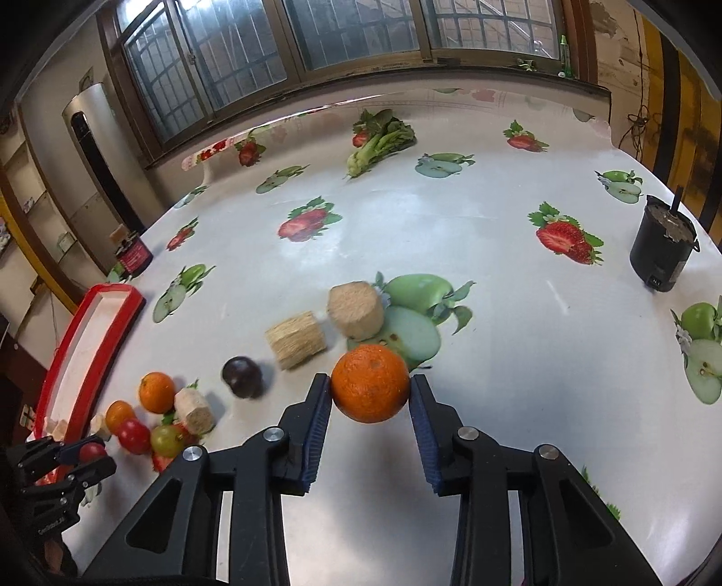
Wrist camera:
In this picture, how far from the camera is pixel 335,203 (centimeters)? Approx. 30.5 cm.
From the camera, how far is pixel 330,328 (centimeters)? Approx. 19.2 cm.
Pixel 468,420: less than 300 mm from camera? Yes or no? Yes.
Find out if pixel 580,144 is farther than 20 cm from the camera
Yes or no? Yes.
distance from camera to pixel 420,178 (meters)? Approx. 0.303 m.
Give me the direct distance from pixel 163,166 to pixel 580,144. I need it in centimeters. Approx. 226.8 cm.
